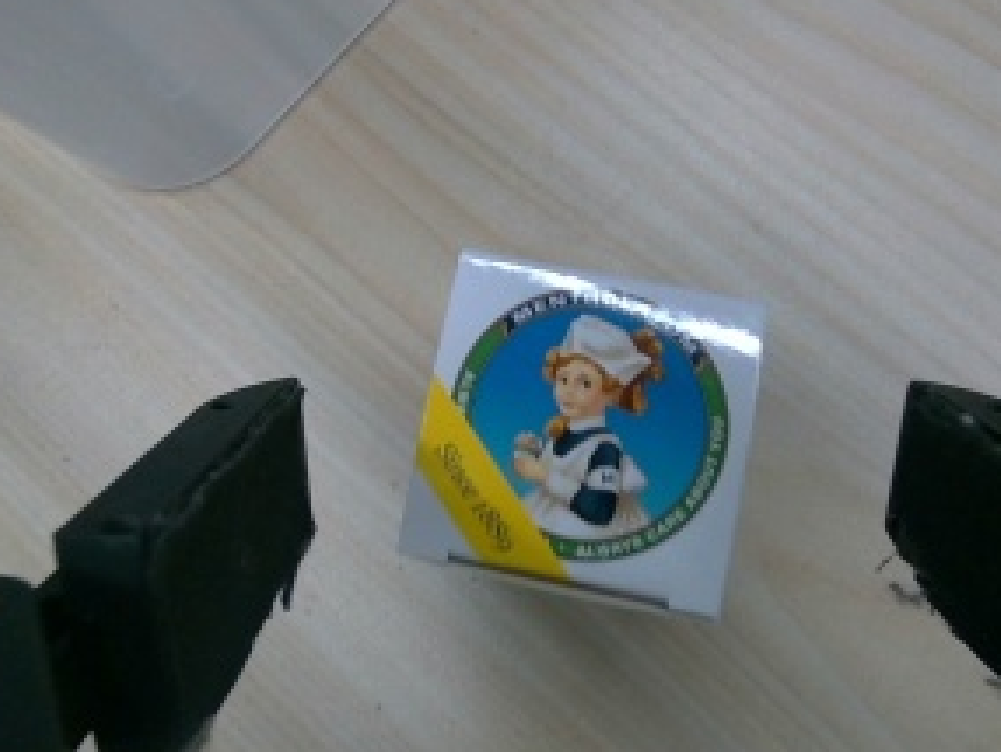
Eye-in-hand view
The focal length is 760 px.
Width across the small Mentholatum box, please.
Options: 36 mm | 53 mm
53 mm
